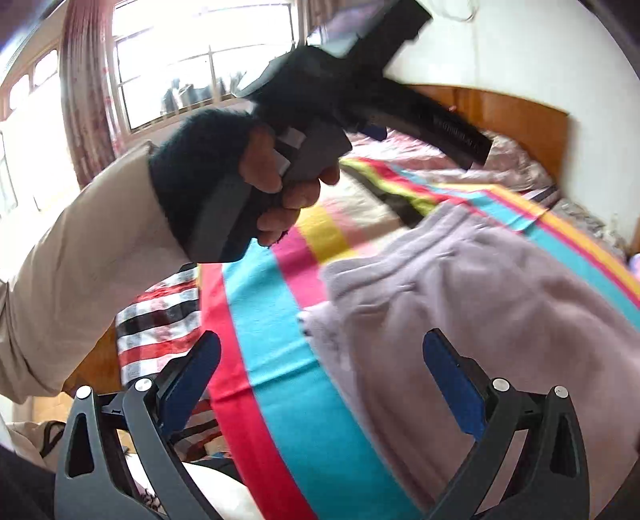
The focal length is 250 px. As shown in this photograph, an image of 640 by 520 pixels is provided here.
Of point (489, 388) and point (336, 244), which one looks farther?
point (336, 244)

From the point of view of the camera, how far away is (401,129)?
0.102 meters

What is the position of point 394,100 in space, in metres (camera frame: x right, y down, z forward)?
(0.032, -0.074, 0.089)

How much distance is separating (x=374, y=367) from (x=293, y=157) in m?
0.126

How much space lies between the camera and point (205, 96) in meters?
1.718

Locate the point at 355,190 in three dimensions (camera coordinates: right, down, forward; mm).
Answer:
(54, -120, 387)

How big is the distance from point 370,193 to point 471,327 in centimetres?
28.7

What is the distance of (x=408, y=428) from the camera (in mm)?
113

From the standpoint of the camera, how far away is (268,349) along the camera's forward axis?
210mm

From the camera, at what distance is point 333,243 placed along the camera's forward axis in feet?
0.990

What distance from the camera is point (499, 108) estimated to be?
39.16 inches

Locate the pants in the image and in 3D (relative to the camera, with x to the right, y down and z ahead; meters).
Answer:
[500,304], at (0.128, 0.028, 0.142)

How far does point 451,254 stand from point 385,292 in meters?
0.072

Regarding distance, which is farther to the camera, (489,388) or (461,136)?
(461,136)

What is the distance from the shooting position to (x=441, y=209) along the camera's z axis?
0.815ft

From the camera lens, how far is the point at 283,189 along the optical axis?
127 millimetres

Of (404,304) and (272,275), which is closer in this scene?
(404,304)

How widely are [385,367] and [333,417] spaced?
6.1 centimetres
